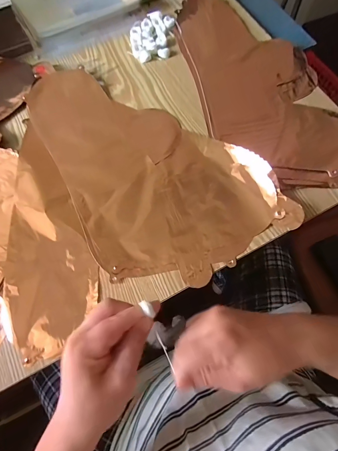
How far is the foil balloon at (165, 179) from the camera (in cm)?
40.2
